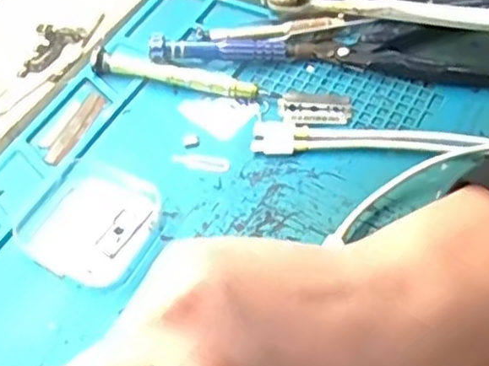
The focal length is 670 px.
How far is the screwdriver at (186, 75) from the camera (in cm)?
40.6
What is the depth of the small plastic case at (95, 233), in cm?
35.1
